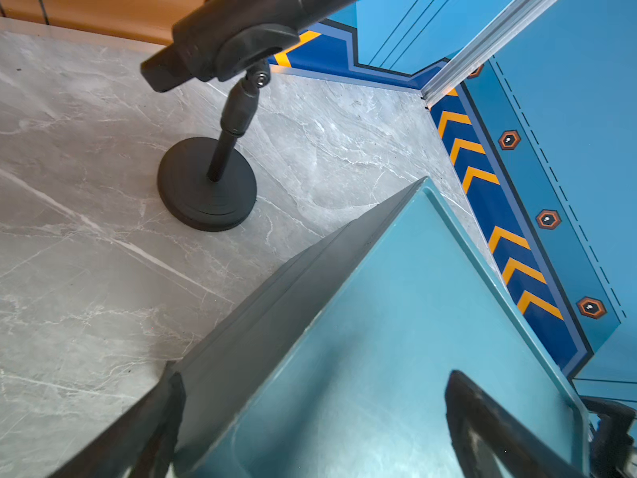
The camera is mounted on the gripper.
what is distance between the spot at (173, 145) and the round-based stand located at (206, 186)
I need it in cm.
Best guess: 6 centimeters.
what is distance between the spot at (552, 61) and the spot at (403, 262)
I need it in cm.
Best guess: 68 centimeters.
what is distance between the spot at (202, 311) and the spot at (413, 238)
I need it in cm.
Best guess: 23 centimeters.
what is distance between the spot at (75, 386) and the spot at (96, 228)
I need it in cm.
Best guess: 13 centimeters.
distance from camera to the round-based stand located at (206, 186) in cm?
The camera is 32 centimeters from the round-based stand located at (206, 186).
